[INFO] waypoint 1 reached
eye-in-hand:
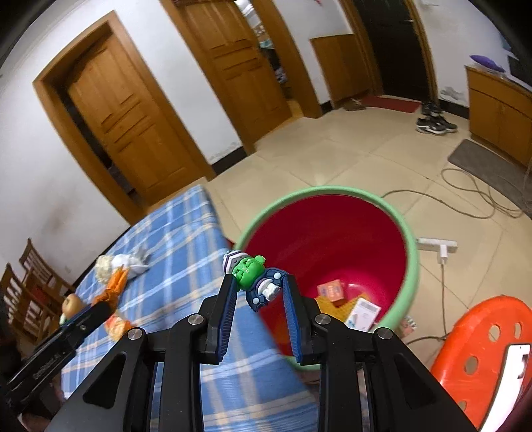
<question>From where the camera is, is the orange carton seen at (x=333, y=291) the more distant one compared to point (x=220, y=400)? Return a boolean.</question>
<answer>true</answer>
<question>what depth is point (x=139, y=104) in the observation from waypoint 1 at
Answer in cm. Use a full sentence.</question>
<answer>Seen from the camera, point (x=139, y=104) in the observation from waypoint 1 lies at a depth of 139.7 centimetres.</answer>
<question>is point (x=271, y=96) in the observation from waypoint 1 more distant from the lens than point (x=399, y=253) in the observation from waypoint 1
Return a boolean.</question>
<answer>true</answer>
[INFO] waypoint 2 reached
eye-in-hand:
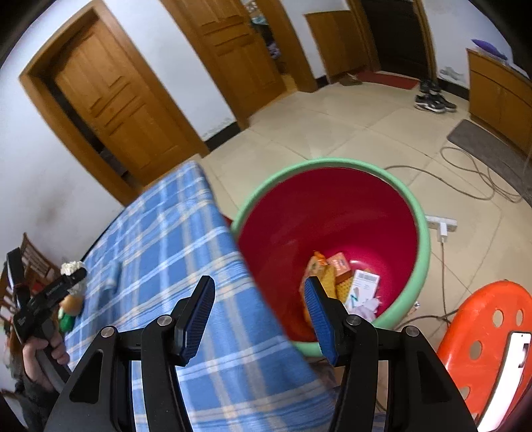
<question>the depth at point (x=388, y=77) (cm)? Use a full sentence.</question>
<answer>Seen from the camera, point (x=388, y=77) lies at a depth of 149.5 centimetres.</answer>
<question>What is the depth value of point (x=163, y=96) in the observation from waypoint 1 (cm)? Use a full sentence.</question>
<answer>From the lens, point (x=163, y=96) in the observation from waypoint 1 is about 128.4 centimetres away.</answer>
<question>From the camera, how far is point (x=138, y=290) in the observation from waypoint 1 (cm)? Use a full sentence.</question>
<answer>The depth at point (x=138, y=290) in the observation from waypoint 1 is 29.2 centimetres.</answer>
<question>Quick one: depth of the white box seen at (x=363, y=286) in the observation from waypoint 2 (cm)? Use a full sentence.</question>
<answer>The distance between the lens and the white box seen at (x=363, y=286) in the observation from waypoint 2 is 34.2 centimetres.</answer>
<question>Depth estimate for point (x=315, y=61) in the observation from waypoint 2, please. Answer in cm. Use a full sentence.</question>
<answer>Measured from the camera, point (x=315, y=61) in the observation from waypoint 2 is 157.3 centimetres away.</answer>
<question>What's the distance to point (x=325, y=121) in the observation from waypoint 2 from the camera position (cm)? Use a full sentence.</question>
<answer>The distance between the camera and point (x=325, y=121) in the observation from waypoint 2 comes out to 133.5 centimetres.</answer>
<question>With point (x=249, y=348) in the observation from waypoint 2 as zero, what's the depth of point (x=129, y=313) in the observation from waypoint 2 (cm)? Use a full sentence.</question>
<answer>Taking point (x=249, y=348) in the observation from waypoint 2 as the reference, point (x=129, y=313) in the observation from waypoint 2 is farther away by 8.3 centimetres.</answer>
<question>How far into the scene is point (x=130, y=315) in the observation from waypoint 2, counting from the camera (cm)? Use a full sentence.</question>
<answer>By my estimate, point (x=130, y=315) in the observation from waypoint 2 is 23.1 centimetres from the camera.</answer>
